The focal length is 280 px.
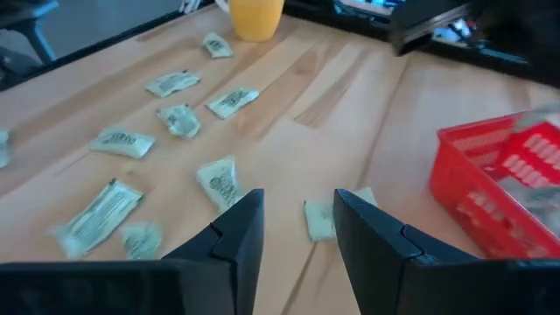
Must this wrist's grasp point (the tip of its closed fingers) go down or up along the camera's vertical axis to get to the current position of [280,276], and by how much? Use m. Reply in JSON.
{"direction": "down", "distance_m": 0.060}

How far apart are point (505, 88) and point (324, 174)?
0.330 meters

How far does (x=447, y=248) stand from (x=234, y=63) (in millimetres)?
365

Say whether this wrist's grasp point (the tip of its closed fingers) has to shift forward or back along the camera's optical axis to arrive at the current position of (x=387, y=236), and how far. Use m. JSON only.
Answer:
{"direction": "back", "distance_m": 0.042}

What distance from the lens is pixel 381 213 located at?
82 millimetres

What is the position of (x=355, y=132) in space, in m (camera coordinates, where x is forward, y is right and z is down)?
(0.299, 0.081, -0.025)

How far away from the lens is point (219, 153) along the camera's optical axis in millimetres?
261

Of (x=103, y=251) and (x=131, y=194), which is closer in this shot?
(x=103, y=251)

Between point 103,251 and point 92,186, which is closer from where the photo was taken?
point 103,251

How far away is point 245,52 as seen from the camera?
0.409 metres

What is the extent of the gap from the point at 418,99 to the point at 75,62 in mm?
433

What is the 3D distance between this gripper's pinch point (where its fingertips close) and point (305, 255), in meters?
0.103

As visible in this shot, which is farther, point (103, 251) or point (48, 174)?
point (48, 174)

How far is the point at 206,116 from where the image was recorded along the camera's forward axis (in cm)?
29.7

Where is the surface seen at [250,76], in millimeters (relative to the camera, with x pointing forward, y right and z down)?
(362, -35, -101)

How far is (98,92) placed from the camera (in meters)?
0.312

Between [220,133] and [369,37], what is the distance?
0.349 metres

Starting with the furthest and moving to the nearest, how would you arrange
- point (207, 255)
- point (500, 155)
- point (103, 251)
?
point (500, 155) → point (103, 251) → point (207, 255)

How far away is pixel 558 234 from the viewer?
18.8 centimetres

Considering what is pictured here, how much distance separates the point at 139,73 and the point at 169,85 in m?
0.052

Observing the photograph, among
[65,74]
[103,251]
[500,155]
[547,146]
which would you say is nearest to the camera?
[103,251]

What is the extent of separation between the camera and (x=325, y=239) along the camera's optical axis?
0.208 m

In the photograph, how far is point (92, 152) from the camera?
0.249 metres

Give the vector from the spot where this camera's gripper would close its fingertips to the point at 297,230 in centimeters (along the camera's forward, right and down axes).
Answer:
(10.2, 0.4, 3.7)

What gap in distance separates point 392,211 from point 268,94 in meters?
0.189

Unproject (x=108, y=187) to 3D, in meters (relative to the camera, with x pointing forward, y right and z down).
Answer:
(0.213, -0.128, 0.024)

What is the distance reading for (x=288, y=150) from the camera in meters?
0.270
